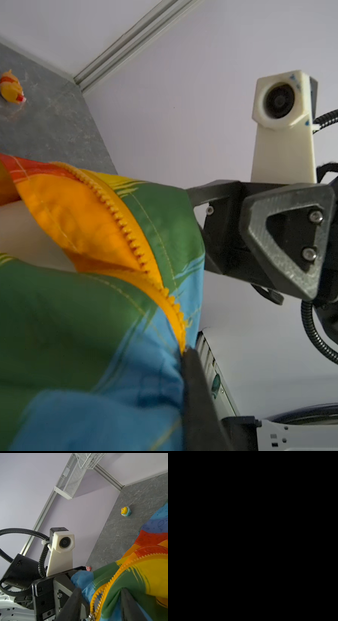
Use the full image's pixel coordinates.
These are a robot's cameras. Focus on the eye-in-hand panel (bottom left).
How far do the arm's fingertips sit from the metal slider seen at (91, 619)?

Something like 58 mm.

